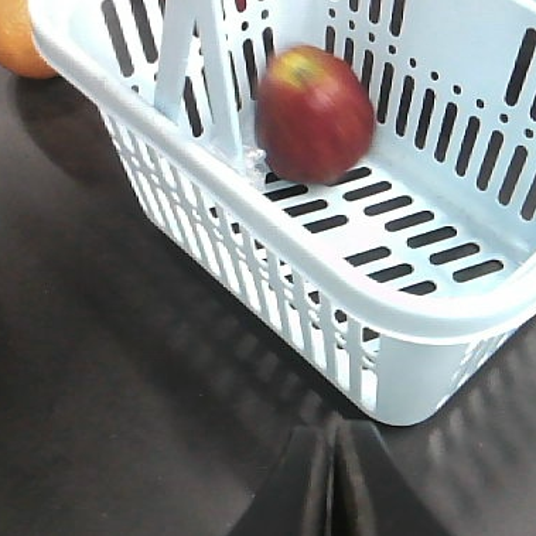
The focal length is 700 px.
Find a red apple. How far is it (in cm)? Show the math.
Location: (313, 108)
Opposite edges: (315, 48), (315, 181)
Apparent size = 181 - 48 = 133 px
Real size ≈ 7.5 cm
Distance = focal length × real size / apparent size = 700 × 7.5 / 133 = 39.5 cm
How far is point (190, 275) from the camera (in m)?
0.414
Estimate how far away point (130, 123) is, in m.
0.285
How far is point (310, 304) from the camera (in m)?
0.301
